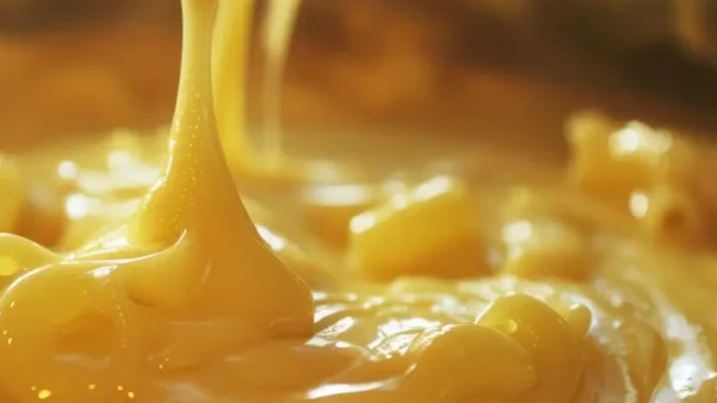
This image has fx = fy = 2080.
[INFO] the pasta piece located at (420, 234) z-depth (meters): 0.39
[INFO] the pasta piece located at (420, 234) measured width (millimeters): 17
